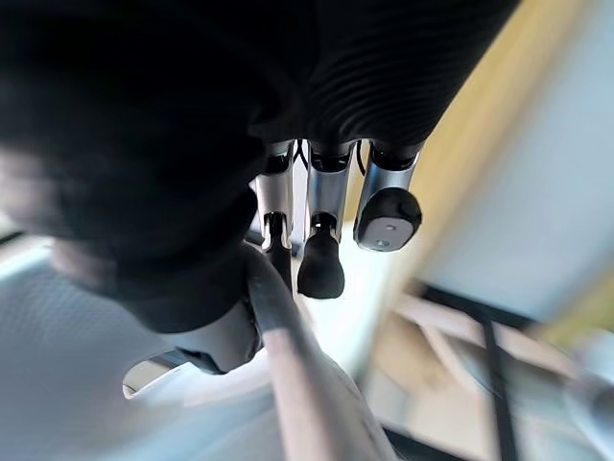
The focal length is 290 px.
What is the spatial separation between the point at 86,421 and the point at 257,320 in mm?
102

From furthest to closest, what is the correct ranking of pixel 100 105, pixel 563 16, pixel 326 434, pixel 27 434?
pixel 563 16, pixel 27 434, pixel 326 434, pixel 100 105

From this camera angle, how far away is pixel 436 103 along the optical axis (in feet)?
0.213

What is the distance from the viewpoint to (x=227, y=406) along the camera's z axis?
12.4 centimetres

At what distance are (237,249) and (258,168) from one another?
0.076 ft

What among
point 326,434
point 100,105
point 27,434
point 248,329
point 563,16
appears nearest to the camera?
point 100,105

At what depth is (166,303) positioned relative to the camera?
0.066 metres

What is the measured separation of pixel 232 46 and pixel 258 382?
0.379ft

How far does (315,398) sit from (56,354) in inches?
4.37

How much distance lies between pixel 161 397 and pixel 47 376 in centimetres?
4.5

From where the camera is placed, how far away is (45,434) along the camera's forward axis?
111 millimetres

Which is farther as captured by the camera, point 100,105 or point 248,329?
point 248,329

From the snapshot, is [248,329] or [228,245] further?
[248,329]

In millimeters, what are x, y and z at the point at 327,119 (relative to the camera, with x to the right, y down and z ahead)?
(7, -28, 67)

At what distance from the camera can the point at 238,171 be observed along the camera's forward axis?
5.5cm

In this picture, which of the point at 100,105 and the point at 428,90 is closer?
the point at 100,105

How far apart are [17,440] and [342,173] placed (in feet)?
0.533

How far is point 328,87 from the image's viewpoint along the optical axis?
0.058 m

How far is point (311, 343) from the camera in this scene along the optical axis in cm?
7.7

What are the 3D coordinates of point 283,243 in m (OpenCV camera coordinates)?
(-0.007, 0.001, 0.125)

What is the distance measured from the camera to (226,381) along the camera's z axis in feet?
0.420

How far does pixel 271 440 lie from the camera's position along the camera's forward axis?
0.359ft

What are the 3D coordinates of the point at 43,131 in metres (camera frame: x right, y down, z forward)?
(-0.034, -0.015, 0.038)
